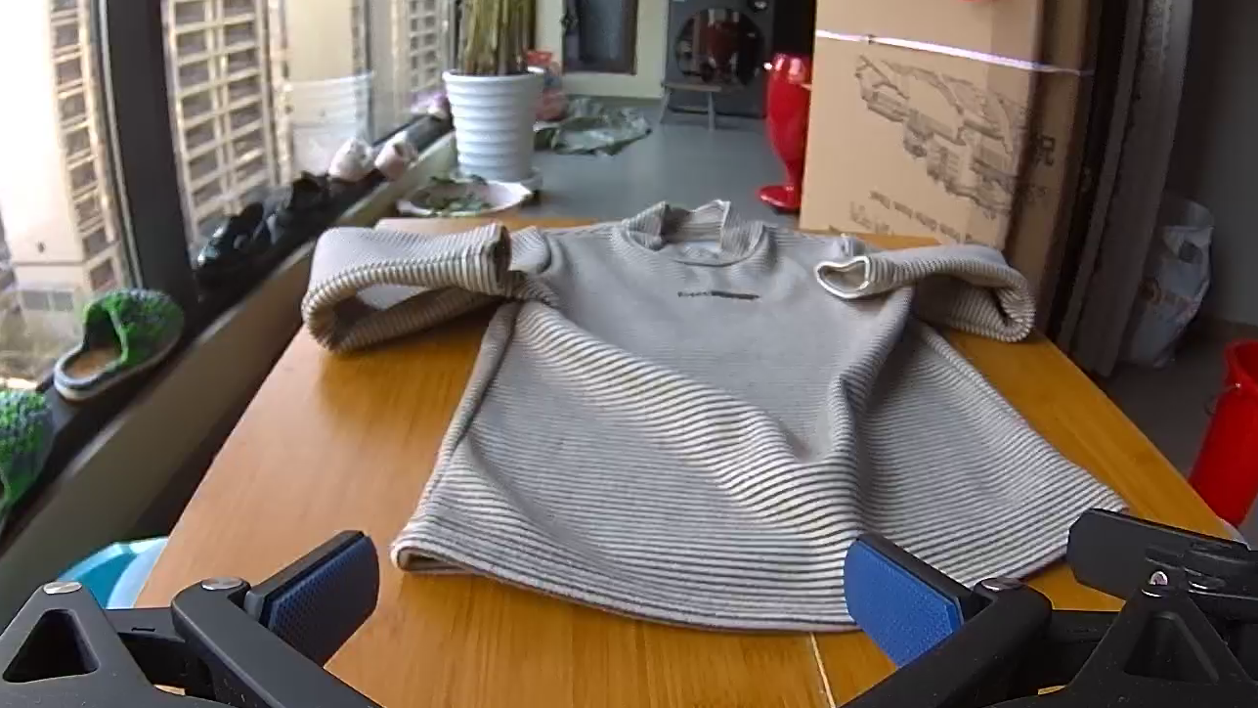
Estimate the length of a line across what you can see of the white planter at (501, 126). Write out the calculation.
True size: about 24.3 cm
Edges: (455, 126), (533, 126)
Size in pixels = 533 - 455 = 78 px
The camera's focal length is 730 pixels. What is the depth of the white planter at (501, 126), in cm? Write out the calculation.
Distance = focal length * true size / size in pixels = 730 * 24.3 / 78 = 227.4 cm
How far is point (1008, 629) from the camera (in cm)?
7.9
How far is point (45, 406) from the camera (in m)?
0.710
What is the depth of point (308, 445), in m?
0.339
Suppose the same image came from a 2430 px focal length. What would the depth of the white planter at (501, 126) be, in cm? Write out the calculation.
Distance = focal length * true size / size in pixels = 2430 * 24.3 / 78 = 757.0 cm
